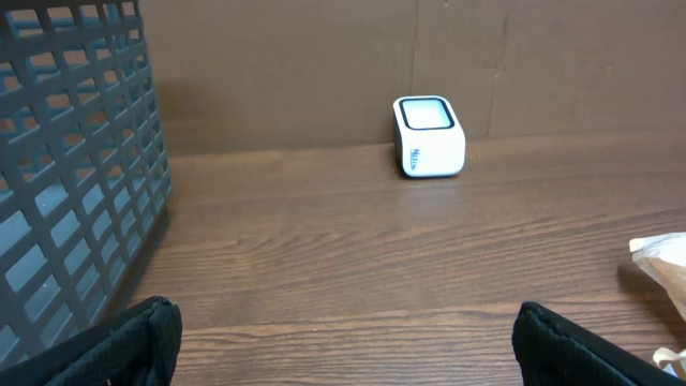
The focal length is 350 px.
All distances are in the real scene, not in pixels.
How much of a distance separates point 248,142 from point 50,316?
1.465ft

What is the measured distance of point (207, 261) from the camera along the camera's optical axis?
0.367 metres

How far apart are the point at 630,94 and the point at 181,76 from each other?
0.772 metres

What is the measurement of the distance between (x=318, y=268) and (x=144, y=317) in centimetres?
27.7

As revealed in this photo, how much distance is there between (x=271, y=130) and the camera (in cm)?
60.8

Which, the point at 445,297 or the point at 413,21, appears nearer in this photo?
the point at 445,297

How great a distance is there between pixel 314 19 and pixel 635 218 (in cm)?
50.3

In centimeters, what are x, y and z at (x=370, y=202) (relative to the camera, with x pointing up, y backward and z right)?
(-1.0, -45.8, 3.4)

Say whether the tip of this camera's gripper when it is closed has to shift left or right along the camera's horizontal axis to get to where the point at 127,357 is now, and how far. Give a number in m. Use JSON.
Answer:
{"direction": "left", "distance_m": 0.047}

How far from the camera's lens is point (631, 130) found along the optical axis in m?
0.639

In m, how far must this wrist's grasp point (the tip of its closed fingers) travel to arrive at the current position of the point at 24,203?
0.193

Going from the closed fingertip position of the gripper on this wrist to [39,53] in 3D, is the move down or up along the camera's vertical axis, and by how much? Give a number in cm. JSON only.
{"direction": "up", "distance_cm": 11.7}

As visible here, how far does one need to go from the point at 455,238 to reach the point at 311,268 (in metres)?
0.163

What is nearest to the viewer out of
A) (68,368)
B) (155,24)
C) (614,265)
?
(68,368)

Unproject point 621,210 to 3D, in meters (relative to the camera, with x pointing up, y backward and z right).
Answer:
(-0.020, -0.423, 0.340)

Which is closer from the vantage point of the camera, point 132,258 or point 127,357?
point 127,357

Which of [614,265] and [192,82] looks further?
[192,82]

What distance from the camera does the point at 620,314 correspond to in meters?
0.293

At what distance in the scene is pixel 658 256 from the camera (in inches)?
10.98

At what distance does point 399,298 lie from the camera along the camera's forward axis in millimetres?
316

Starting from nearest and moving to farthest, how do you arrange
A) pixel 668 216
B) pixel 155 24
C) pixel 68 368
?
1. pixel 68 368
2. pixel 668 216
3. pixel 155 24

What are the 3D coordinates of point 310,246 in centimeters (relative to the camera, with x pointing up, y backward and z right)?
(-5.7, -38.5, -3.7)

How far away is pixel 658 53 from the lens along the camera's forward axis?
57.8 centimetres

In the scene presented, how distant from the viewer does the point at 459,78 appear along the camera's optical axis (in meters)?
0.581

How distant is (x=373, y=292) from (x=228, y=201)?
24.9cm

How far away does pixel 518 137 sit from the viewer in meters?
0.628

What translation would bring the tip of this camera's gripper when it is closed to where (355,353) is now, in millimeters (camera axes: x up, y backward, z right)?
(-90, -175, 10)
